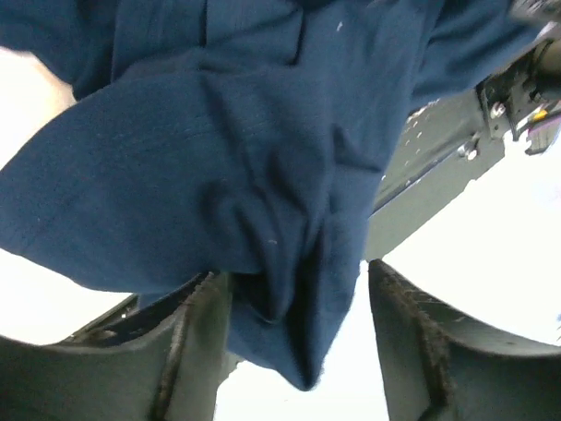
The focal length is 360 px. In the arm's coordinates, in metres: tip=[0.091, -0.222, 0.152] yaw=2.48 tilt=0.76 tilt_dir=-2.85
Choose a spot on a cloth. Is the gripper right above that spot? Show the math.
Cloth: at (194, 170)
Where the gripper would land: (213, 202)
Error right in the picture ≈ -0.030 m
Error up in the picture ≈ 0.036 m
Picture right, in the arm's axes = (cos(yaw), sin(yaw)) = (cos(2.48), sin(2.48)) = (-0.789, 0.614)
Picture up, in the arm's axes = (-sin(yaw), cos(yaw)) = (-0.614, -0.789)
Move = error right × picture right + error up × picture up = -0.030 × (-0.789, 0.614) + 0.036 × (-0.614, -0.789) = (0.002, -0.047) m
New position = tip + move = (0.091, -0.222) + (0.002, -0.047) = (0.093, -0.269) m
Length of the move = √(0.002² + (-0.047)²) = 0.047 m
Lined up (within 0.02 m)? 0.047 ≥ 0.02, so no
